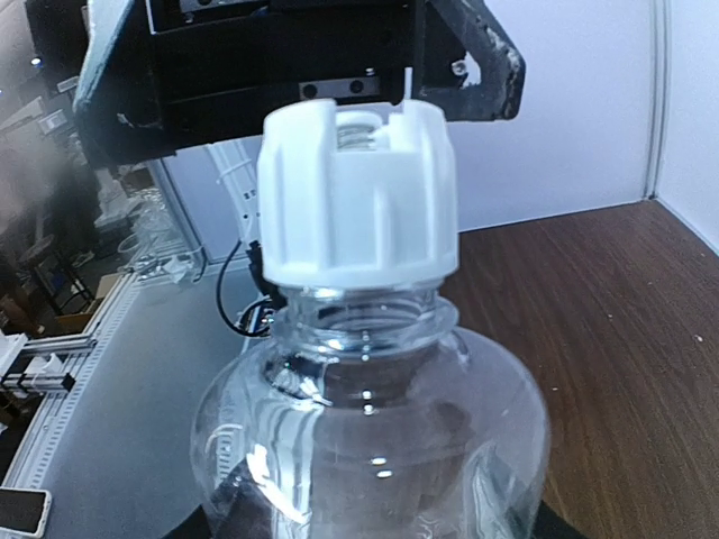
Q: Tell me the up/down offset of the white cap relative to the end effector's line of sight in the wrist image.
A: up: 0.076 meters
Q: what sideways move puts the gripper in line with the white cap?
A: left: 0.003 meters
